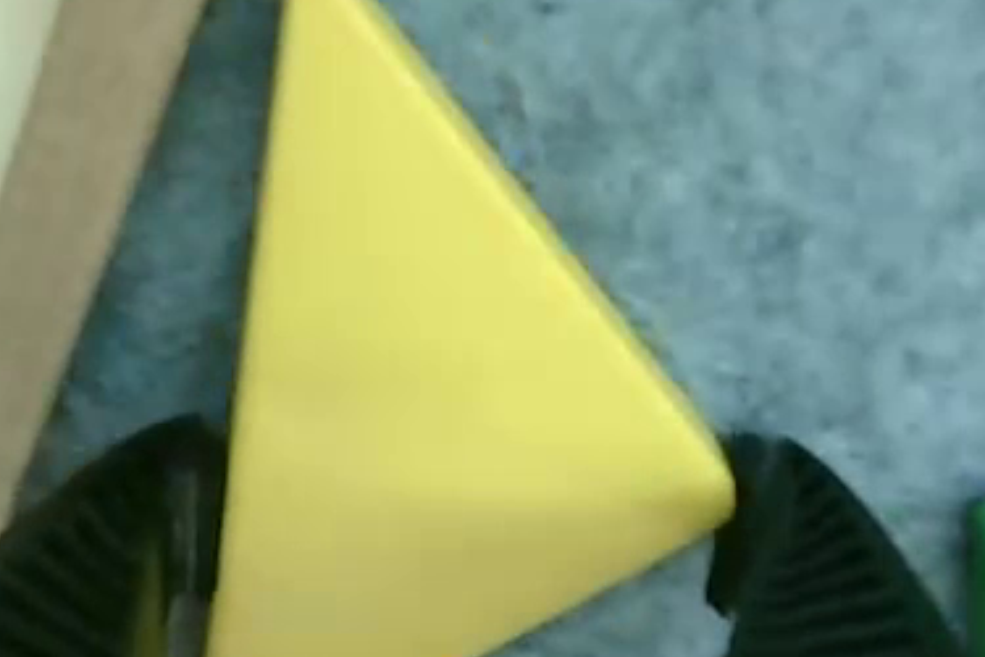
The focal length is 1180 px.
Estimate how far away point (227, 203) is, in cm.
10.5
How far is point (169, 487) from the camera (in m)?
0.104
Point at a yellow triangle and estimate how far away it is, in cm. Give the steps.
Position in the image: (468, 450)
Edge pixels: (243, 361), (694, 415)
Apparent span = sqrt((694 - 243)**2 + (415 - 361)**2) = 454 px
Actual span ~ 3.9 cm
Depth = focal length * actual span / apparent span = 1180 * 3.9 / 454 = 10.1 cm
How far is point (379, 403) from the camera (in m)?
0.100
